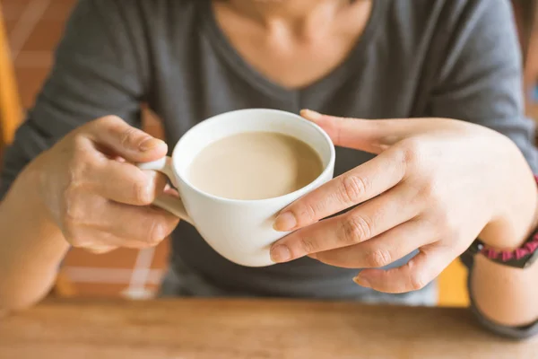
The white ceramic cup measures 0.09m across.
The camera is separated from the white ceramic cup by 0.50m.
